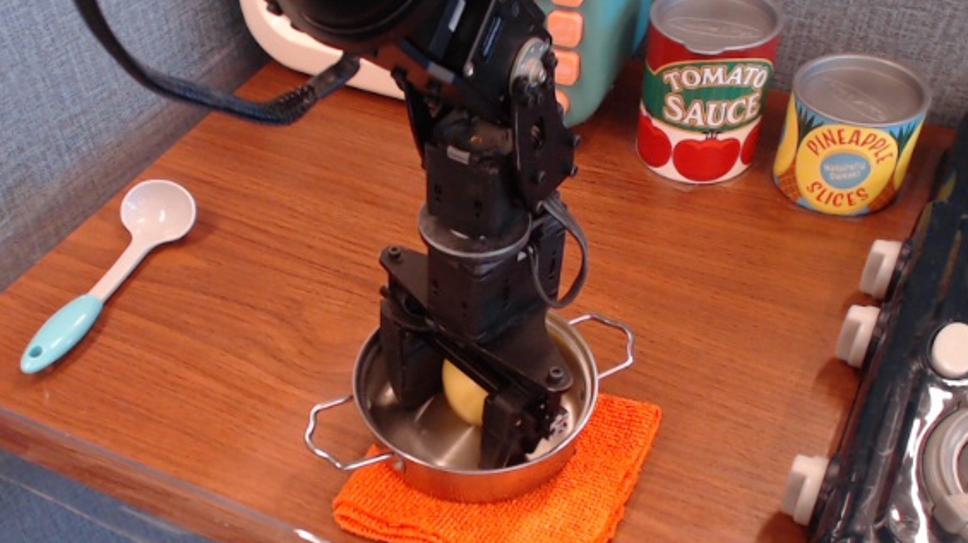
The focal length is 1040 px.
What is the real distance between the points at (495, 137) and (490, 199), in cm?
2.0
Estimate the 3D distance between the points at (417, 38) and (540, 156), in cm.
8.3
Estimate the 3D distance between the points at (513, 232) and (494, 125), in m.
0.037
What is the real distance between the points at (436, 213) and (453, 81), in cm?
8.3
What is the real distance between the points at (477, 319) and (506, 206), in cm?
4.7
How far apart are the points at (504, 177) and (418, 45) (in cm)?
7.8
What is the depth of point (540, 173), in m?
0.345
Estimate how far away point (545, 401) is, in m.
0.381
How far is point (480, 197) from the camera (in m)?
0.345
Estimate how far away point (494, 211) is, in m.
0.347
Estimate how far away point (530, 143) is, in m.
0.328
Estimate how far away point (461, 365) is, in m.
0.413
